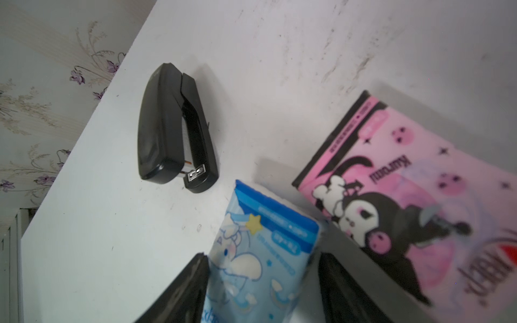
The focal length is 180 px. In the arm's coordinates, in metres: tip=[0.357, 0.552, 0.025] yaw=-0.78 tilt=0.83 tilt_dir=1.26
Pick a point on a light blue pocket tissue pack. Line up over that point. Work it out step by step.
Light blue pocket tissue pack: pixel (268, 232)
Spot straight below the gripper: (260, 263)
Offset right in the image: about 0.011 m
Offset up in the image: about 0.016 m
Image right, in the arm's axes = (cos(yaw), sin(yaw)) = (cos(-0.78), sin(-0.78)) = (0.711, -0.703)
Image up, in the arm's axes = (-sin(yaw), cos(yaw)) = (0.703, 0.711)
Move = offset right * image right + offset up * image up = 0.011 * (0.711, -0.703) + 0.016 * (0.703, 0.711) = (0.019, 0.004) m
Goal = tip + move = (0.357, 0.552) + (0.019, 0.004) = (0.376, 0.556) m
Distance to move = sqrt(0.019^2 + 0.004^2) = 0.019 m
Lined up before the move (within 0.02 m)? 0.019 < 0.02, so yes
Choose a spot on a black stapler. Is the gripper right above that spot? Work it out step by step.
Black stapler: pixel (173, 128)
Spot straight below the gripper: (260, 263)
Offset right in the image: about -0.052 m
Offset up in the image: about 0.072 m
Image right, in the arm's axes = (cos(yaw), sin(yaw)) = (cos(-0.78), sin(-0.78)) = (0.711, -0.703)
Image up, in the arm's axes = (-sin(yaw), cos(yaw)) = (0.703, 0.711)
Move = offset right * image right + offset up * image up = -0.052 * (0.711, -0.703) + 0.072 * (0.703, 0.711) = (0.014, 0.088) m
Goal = tip + move = (0.357, 0.552) + (0.014, 0.088) = (0.371, 0.640) m
Distance to move = sqrt(0.014^2 + 0.088^2) = 0.089 m
Lined up (within 0.02 m)? 0.089 >= 0.02, so no
